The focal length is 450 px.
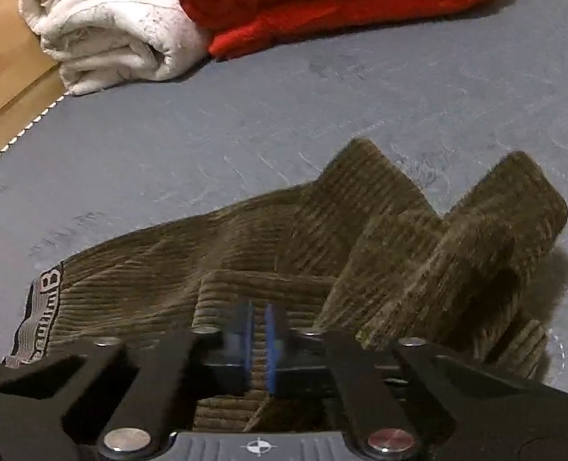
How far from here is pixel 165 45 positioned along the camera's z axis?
0.911m

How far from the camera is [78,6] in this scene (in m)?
0.970

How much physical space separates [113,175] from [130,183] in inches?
2.56

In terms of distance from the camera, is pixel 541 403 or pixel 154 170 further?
pixel 154 170

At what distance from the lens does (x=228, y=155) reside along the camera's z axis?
55.0cm

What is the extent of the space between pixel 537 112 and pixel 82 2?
3.510 ft

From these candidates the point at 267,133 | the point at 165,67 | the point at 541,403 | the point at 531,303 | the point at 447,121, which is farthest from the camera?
the point at 165,67

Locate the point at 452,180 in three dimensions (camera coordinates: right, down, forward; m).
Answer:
(0.142, -0.041, 0.359)

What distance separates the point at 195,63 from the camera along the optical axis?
3.223ft

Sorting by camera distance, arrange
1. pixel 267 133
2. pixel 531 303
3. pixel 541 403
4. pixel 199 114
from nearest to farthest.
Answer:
pixel 541 403 < pixel 531 303 < pixel 267 133 < pixel 199 114

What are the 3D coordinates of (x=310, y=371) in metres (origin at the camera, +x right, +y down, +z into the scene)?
(0.006, 0.029, 0.089)

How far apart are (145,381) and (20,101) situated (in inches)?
52.83

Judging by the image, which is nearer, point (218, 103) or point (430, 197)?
point (430, 197)

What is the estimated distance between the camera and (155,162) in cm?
61.9

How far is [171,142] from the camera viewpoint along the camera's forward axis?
65.7 cm

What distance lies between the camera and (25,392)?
69mm

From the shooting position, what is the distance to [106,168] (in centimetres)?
67.5

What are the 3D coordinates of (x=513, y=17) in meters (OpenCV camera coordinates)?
(0.362, -0.326, 0.581)

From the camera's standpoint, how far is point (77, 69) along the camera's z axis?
44.96 inches

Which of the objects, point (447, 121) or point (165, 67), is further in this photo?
point (165, 67)

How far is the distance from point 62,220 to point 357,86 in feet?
1.483

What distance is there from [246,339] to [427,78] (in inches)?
20.13

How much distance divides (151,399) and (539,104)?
456 millimetres
